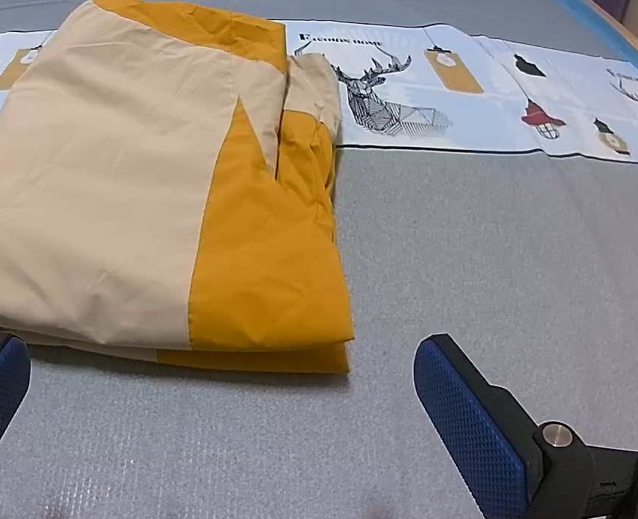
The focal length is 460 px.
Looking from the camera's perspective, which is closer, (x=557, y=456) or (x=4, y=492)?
(x=557, y=456)

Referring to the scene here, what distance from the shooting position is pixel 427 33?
25.95 inches

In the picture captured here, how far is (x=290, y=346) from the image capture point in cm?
25.3

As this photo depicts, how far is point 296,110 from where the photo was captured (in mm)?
383

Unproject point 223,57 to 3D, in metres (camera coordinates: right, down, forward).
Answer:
(-0.083, -0.183, 0.383)

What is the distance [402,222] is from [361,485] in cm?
22.2

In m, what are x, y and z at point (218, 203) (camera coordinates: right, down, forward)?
(-0.064, -0.035, 0.288)

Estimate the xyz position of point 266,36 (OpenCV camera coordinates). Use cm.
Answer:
(-4.5, -21.5, 40.8)

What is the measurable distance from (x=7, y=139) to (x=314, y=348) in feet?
0.913

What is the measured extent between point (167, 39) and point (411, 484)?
419mm

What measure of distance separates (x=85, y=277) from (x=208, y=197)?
3.74 inches

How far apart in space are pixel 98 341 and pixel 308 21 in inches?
22.93

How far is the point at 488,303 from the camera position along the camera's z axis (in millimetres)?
353

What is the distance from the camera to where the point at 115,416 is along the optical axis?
0.834ft

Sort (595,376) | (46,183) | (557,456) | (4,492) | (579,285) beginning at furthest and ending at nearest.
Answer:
(579,285) > (595,376) > (46,183) > (4,492) > (557,456)

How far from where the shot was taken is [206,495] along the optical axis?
0.236m

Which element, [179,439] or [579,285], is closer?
[179,439]

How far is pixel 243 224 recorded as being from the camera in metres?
0.282

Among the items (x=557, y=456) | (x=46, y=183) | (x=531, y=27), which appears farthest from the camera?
(x=531, y=27)

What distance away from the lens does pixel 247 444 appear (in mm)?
261

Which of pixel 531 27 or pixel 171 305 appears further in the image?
pixel 531 27

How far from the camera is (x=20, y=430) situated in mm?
232

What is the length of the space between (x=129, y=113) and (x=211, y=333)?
0.197m
